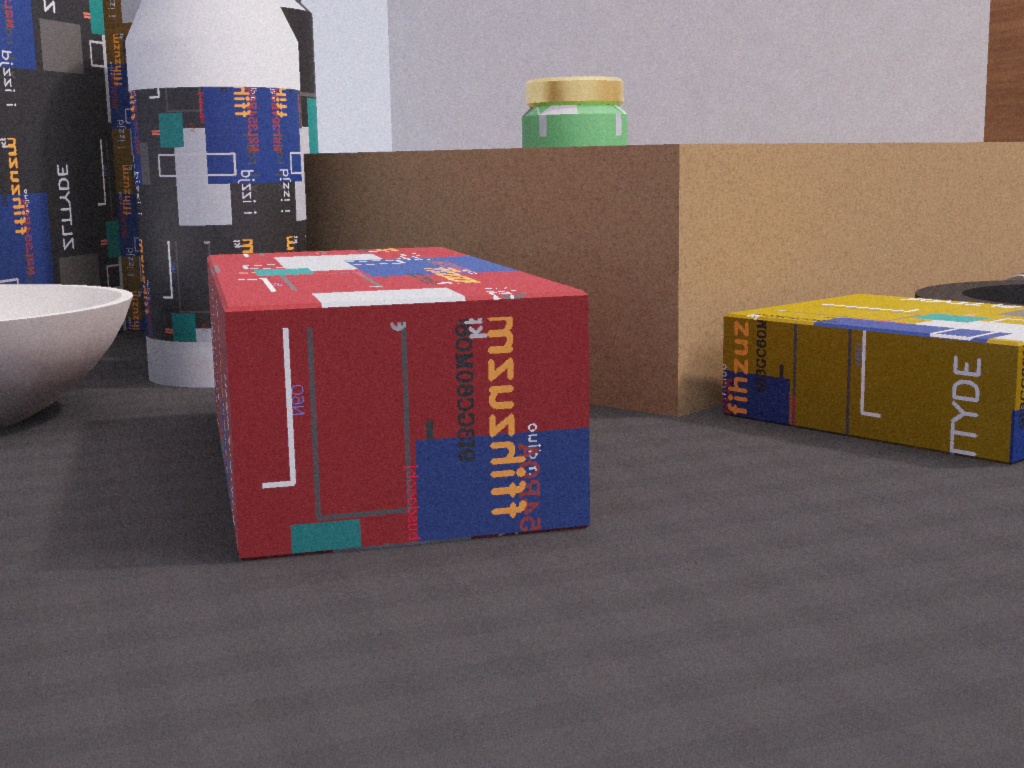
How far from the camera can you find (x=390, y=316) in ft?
0.748

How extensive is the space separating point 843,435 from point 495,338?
12.7 centimetres

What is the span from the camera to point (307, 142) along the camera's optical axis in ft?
1.635

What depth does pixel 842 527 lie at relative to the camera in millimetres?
243

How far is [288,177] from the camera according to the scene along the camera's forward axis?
0.412 meters

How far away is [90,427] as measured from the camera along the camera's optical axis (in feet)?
1.146

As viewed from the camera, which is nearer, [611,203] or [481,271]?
[481,271]

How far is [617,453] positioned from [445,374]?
0.283 feet

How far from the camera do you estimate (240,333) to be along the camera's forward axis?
0.221m

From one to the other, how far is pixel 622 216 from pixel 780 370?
0.062 metres

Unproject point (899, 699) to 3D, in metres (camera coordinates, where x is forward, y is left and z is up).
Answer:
(0.166, -0.052, -0.042)

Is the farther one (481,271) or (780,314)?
(780,314)

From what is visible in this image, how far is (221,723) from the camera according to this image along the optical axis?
16.3 centimetres

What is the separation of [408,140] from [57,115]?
203.12 inches

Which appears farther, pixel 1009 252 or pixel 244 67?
pixel 1009 252

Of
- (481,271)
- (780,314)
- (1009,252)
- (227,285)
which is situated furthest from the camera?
(1009,252)

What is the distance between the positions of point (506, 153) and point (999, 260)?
0.799ft

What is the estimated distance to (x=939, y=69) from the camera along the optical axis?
133.53 inches

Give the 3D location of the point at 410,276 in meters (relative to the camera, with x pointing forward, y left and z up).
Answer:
(0.273, 0.022, 0.023)

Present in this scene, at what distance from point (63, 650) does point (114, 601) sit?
21 millimetres

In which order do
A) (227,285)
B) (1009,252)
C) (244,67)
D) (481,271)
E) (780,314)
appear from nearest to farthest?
(227,285) → (481,271) → (780,314) → (244,67) → (1009,252)

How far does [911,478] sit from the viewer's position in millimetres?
279

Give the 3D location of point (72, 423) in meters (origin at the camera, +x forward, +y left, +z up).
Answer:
(0.355, 0.125, -0.011)
